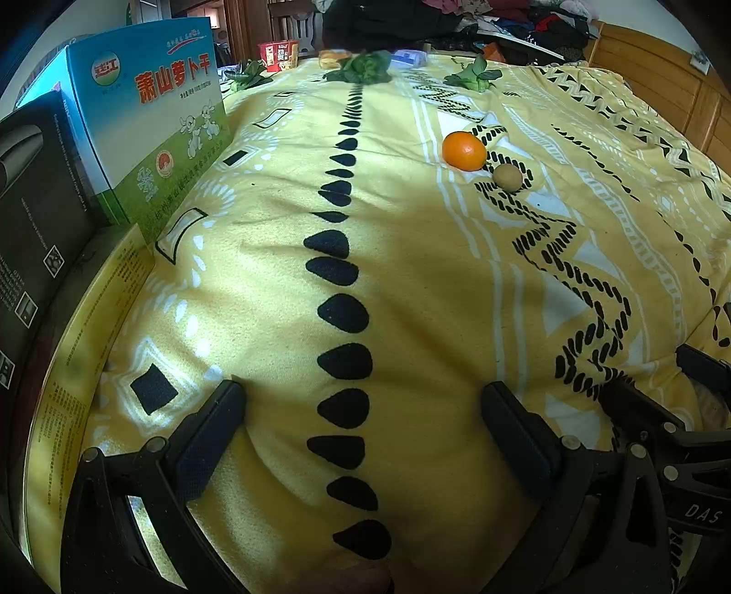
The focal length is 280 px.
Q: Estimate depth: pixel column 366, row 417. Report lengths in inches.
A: about 3.1 inches
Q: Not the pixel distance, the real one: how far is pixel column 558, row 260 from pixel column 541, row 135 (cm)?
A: about 24.6 centimeters
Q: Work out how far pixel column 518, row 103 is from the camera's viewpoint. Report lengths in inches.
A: about 13.0 inches
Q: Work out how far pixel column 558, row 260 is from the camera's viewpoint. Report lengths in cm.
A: about 12.5 centimeters
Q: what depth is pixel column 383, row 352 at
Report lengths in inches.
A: about 3.5 inches
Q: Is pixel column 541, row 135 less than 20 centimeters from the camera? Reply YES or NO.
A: NO
